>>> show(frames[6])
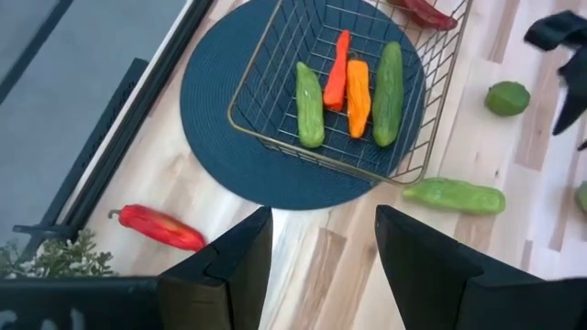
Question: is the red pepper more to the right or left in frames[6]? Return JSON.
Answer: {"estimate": "left"}

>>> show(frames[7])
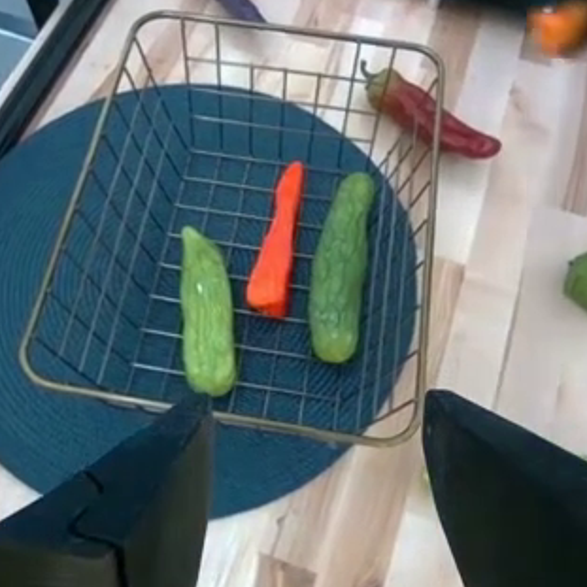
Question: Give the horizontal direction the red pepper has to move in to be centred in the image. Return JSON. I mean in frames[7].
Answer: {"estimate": "left"}

